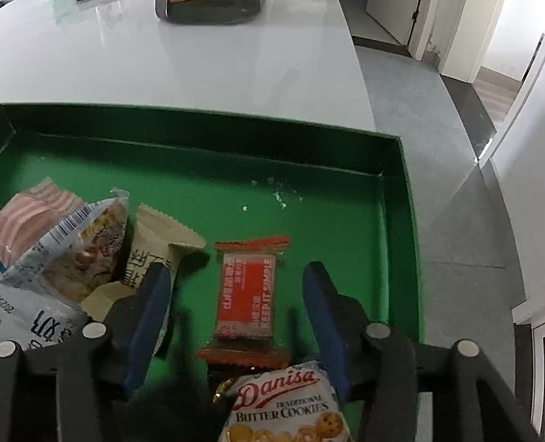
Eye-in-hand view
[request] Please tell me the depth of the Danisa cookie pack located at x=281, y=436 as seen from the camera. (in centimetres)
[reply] Roughly 8.8cm from the viewpoint.
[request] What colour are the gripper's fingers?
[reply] Black
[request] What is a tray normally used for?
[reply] Holding or carrying things
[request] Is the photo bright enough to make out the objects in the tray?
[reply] Yes, it is bright enough
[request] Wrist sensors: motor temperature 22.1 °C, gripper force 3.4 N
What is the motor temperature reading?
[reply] The motor temperature is 22.1 °C.
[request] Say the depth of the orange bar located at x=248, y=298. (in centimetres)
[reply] It's roughly 13.0cm from the lens.
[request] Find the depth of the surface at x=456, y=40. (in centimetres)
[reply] Roughly 153.3cm.
